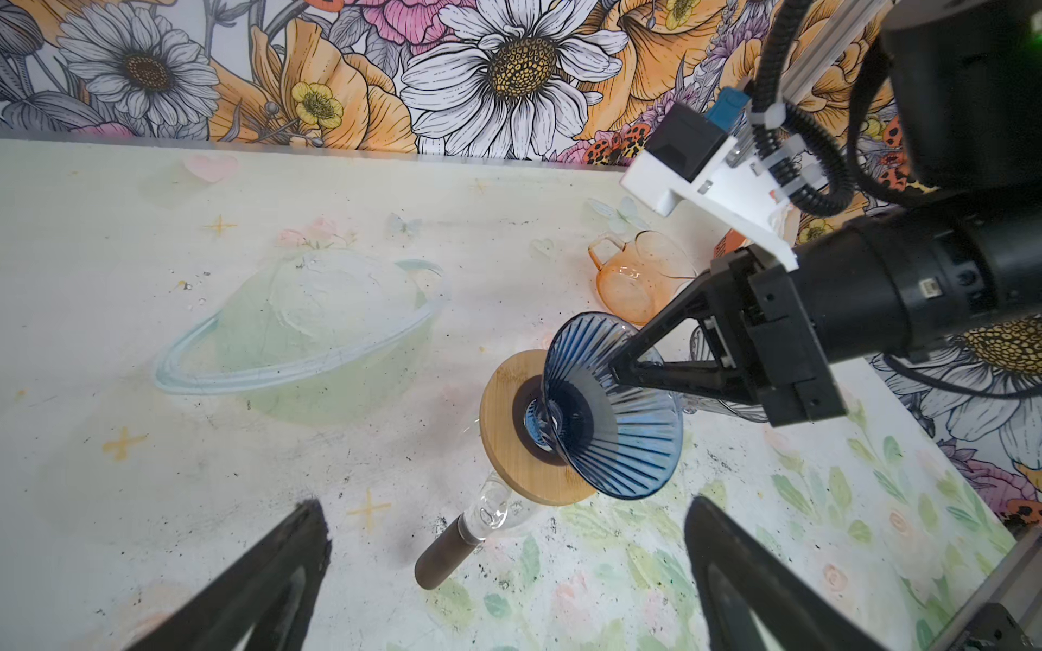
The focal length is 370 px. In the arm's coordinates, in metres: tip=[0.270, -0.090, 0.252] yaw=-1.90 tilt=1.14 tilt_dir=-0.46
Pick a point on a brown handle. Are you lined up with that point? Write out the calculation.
Brown handle: at (442, 554)
Spot straight below the gripper: (424, 580)
Gap right in the image ≈ 0.007 m
Gap up in the image ≈ 0.012 m
Image right, in the arm's axes = (cos(yaw), sin(yaw)) = (cos(-1.90), sin(-1.90)) = (-0.323, -0.946)
Image up, in the arm's axes = (-sin(yaw), cos(yaw)) = (0.946, -0.323)
Move = gap right * image right + gap up * image up = 0.007 * (-0.323, -0.946) + 0.012 * (0.946, -0.323) = (0.009, -0.010) m
New position = tip + move = (0.270, -0.090) + (0.009, -0.010) = (0.279, -0.100) m
Distance to move = sqrt(0.009^2 + (-0.010)^2) = 0.013 m
Lined up (within 0.02 m)? 0.013 < 0.02, so yes
